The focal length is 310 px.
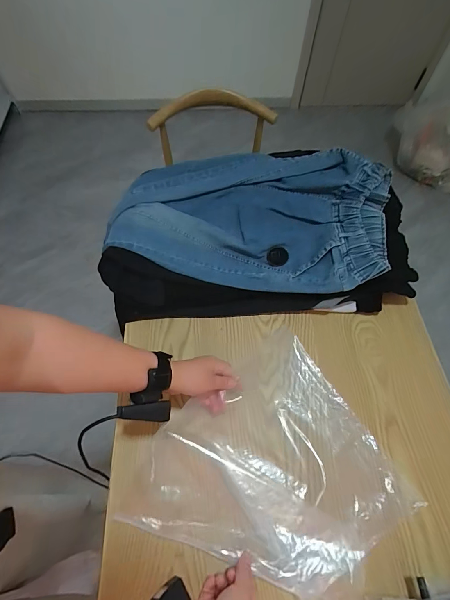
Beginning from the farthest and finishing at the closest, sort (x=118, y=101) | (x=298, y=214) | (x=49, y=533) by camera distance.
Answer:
(x=118, y=101)
(x=298, y=214)
(x=49, y=533)

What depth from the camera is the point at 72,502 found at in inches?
22.41

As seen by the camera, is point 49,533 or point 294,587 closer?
point 294,587

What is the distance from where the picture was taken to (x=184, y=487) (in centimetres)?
46.8

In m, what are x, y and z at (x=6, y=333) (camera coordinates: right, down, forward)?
(-0.201, 0.031, 0.288)

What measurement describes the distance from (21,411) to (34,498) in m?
0.848

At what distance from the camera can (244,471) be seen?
0.475m

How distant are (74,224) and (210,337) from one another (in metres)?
1.451

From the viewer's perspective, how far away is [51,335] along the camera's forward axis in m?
0.327

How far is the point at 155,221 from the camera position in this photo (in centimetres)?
67.0

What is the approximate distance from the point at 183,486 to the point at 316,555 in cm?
20.1

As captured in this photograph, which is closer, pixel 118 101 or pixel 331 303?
pixel 331 303

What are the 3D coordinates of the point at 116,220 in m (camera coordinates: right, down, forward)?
(-0.243, -0.177, 0.700)

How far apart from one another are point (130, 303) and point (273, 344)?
29.0cm

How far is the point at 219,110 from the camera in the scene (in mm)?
2111

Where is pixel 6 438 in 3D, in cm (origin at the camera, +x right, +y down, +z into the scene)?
(-78.2, 49.6, 112.1)

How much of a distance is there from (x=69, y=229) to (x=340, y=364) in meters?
1.620

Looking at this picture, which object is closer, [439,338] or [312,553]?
[312,553]

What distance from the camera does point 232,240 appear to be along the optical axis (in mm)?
664

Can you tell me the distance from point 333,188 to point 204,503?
0.647 m

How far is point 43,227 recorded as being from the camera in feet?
5.617

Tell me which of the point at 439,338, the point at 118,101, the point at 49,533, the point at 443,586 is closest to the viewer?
the point at 443,586

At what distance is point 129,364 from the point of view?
396 mm
